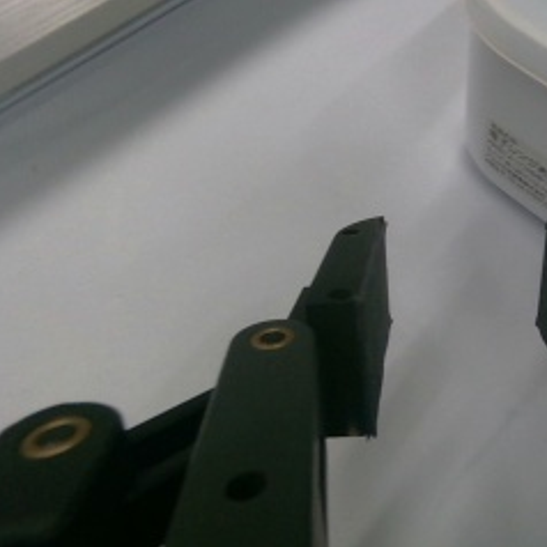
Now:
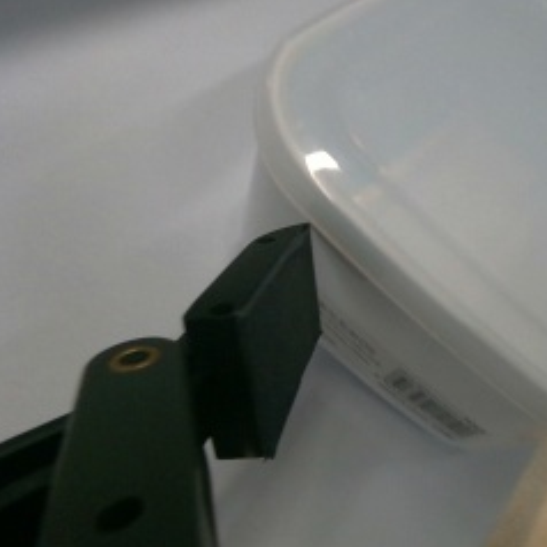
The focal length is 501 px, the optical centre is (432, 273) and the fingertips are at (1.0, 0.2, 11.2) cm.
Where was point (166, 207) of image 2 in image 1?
[408, 131]
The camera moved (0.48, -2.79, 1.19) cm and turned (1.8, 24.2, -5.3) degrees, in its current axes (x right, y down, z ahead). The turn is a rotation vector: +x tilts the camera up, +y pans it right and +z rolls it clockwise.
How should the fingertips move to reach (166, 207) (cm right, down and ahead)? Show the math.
In image 1: (408, 131)
Lens distortion: small
Corrected for the turn = (408, 131) rotated by (-1.8, -24.2, 5.3) degrees = (194, 121)
Disparity in y = 121 - 207 = -86 px
Pixels from centre = 121 - 273 = -152 px
Depth = (focal length · move down - pixels from centre · move ahead) / disparity = (501 · (-2.79) - (-152) · 1.19) / (-86) = (-1397.79 - (-180.88)) / (-86) = -1216.91 / (-86) = 14.2 cm
Right of the camera = (x - centre x) · depth / focal length = (166 - 432) · 14.2 / 501 = -7.5 cm
Down from the camera = (y - centre y) · depth / focal length = (207 - 273) · 14.2 / 501 = -1.9 cm
From the fingertips = (right, down, depth) - fingertips = (-7.5, -1.9, 14.2) - (1.0, 0.2, 11.2) = (-8.5, -2.1, 3.0) cm
Would the fingertips close on that exact spot? no
